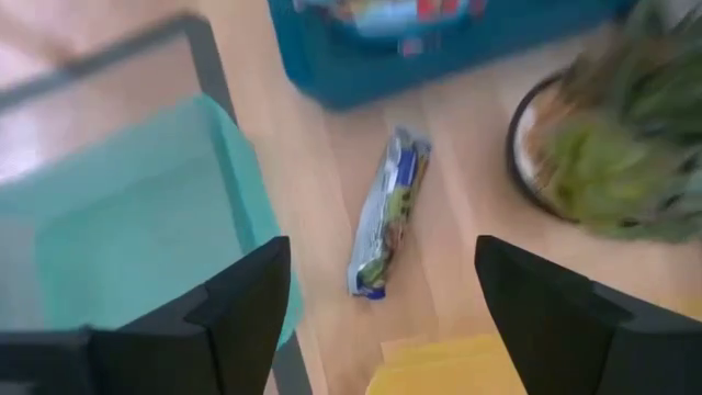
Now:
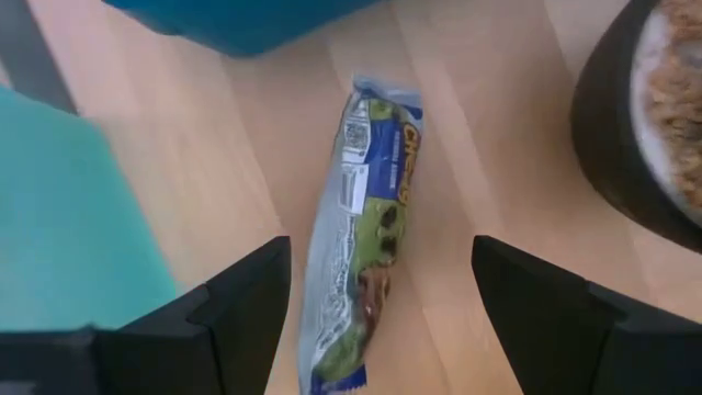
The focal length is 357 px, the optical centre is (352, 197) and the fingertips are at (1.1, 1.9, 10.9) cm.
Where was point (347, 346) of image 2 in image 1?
[377, 263]
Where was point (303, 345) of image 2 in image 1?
[353, 264]
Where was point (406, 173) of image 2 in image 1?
[418, 177]
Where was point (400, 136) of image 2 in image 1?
[416, 157]
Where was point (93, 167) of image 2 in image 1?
[243, 158]
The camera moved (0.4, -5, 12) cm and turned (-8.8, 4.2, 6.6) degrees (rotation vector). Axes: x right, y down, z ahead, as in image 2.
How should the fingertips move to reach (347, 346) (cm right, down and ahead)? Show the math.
In image 1: (377, 263)
Lens distortion: small
With the camera's turn undone = (377, 263) rotated by (8.8, -4.2, -6.6) degrees = (355, 206)
Shift in y = 206 - 346 = -140 px
Pixels from centre = 206 - 197 = 9 px
Depth = (focal length · move down - pixels from centre · move ahead) / shift = (357 · (-5) - 9 · 12) / (-140) = (-1785 - 108) / (-140) = -1893 / (-140) = 13.5 cm
Right of the camera = (x - centre x) · depth / focal length = (347 - 352) · 13.5 / 357 = -0.2 cm
Down from the camera = (y - centre y) · depth / focal length = (346 - 197) · 13.5 / 357 = 5.6 cm
Offset = (right, down, depth) - fingertips = (-0.2, 5.6, 13.5) - (1.1, 1.9, 10.9) = (-1.3, 3.7, 2.6) cm
Would the fingertips close on that exact spot? no
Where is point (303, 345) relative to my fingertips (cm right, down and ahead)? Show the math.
In image 1: (353, 264)
Lens distortion: small
With the camera's turn undone = (353, 264) rotated by (8.8, -4.2, -6.6) degrees = (331, 210)
Shift in y = 210 - 345 = -135 px
Pixels from centre = 210 - 197 = 13 px
Depth = (focal length · move down - pixels from centre · move ahead) / shift = (357 · (-5) - 13 · 12) / (-135) = (-1785 - 156) / (-135) = -1941 / (-135) = 14.4 cm
Right of the camera = (x - centre x) · depth / focal length = (303 - 352) · 14.4 / 357 = -2.0 cm
Down from the camera = (y - centre y) · depth / focal length = (345 - 197) · 14.4 / 357 = 6.0 cm
Offset = (right, down, depth) - fingertips = (-2.0, 6.0, 14.4) - (1.1, 1.9, 10.9) = (-3.1, 4.1, 3.5) cm
Would the fingertips close on that exact spot? no
